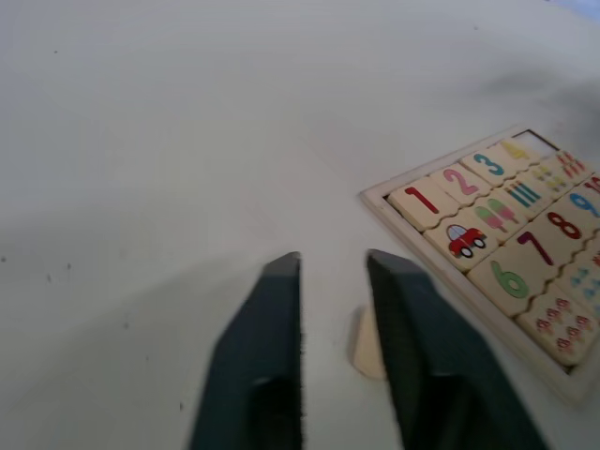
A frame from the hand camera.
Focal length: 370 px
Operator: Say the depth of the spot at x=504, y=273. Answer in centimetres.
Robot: It's about 17.8 cm away.
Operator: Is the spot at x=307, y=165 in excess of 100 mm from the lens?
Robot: Yes
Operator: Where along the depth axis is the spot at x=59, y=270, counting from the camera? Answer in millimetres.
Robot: The spot at x=59, y=270 sits about 134 mm away.
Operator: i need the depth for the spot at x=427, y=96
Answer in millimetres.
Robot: I'd estimate 294 mm.
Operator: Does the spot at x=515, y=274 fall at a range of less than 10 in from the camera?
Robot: Yes
